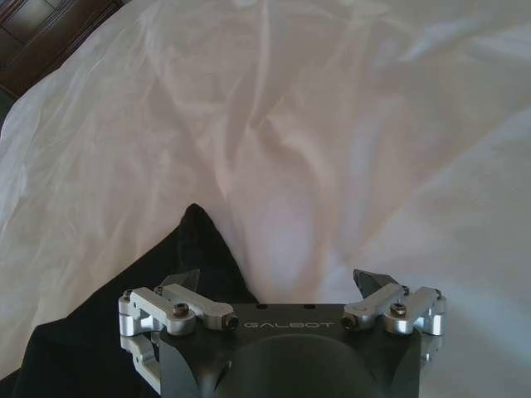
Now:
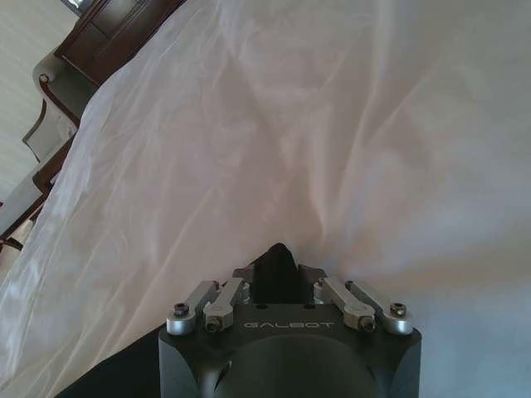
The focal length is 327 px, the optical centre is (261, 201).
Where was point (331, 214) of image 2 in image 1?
[227, 187]
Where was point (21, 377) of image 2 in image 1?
out of view
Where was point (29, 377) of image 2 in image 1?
out of view
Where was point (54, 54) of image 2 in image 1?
out of view
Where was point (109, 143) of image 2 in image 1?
[44, 151]
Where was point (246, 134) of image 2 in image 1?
[171, 139]
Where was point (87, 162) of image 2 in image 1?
[21, 170]
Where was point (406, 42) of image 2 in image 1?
[276, 74]
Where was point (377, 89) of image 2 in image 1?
[257, 105]
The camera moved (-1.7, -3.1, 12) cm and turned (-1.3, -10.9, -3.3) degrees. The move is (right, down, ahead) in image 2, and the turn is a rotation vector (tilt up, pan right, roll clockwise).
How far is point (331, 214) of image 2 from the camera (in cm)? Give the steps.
Match in image 1: (227, 187)
Lens distortion: small
Corrected for the turn = (227, 187) rotated by (1.3, 10.9, 3.3) degrees = (290, 179)
Parallax in x = 290 − 331 = -41 px
Pixels from centre = 290 − 261 = 29 px
Depth = (focal length × move right − pixels from centre × move ahead) / parallax = (327 × (-1.7) − 29 × 12) / (-41) = (-555.9 − 348) / (-41) = -903.9 / (-41) = 22.0 cm
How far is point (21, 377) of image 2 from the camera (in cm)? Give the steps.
Match in image 1: out of view, so can't triangulate
Depth by eye ≈ 34.7 cm
